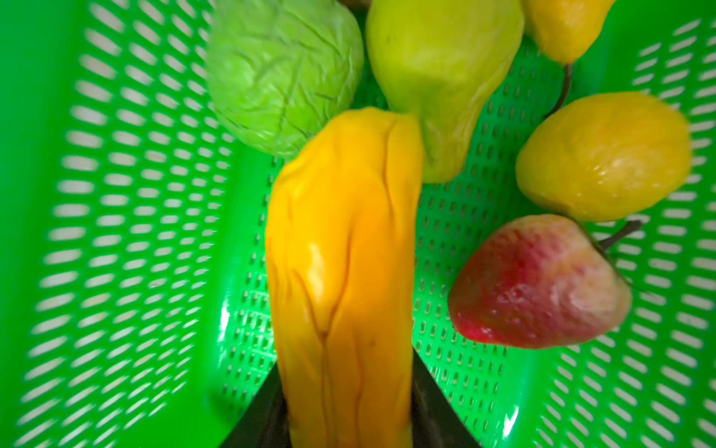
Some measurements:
> What's the front-to-back distance from the pear at 438,70 to the spot at 135,383, relative to the camera?
25mm
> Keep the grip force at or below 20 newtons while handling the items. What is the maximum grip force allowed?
20 newtons
> Estimate the distance between the camera and the green basket at 116,232.
96mm
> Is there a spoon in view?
No, there isn't
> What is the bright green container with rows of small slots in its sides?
A plastic basket
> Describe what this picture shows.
A gripper holds a long yellow-orange toy above a green plastic basket with several other toy fruits and vegetables in it.
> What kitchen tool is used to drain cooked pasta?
A colander
